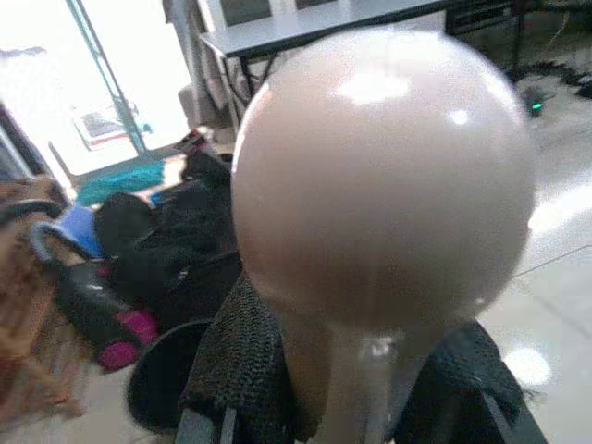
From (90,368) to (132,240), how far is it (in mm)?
423

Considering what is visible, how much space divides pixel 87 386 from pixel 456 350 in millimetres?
1246

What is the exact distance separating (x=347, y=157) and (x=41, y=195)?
1326 millimetres

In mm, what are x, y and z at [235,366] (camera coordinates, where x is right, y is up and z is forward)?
(-10, -22, 57)

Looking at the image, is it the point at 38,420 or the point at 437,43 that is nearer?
the point at 437,43

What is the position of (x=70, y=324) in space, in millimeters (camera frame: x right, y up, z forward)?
(-611, -280, 993)

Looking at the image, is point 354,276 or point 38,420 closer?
point 354,276

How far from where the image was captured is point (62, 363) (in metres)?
1.014

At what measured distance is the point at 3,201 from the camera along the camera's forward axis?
109.1 cm

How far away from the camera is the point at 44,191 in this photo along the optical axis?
3.724 feet

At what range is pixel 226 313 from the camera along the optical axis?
0.254ft

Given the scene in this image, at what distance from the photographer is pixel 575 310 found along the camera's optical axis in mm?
954

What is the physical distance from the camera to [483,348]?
6.6 centimetres

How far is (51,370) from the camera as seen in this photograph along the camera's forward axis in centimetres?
98.2

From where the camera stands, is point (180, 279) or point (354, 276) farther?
point (180, 279)

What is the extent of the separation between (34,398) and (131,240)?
0.517m

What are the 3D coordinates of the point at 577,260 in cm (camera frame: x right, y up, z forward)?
(79.4, -11.8, 107.1)

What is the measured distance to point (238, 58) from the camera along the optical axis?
1.042 m

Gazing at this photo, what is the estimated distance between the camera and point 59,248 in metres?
1.022

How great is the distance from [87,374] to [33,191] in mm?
556

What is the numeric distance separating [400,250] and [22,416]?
133.1cm
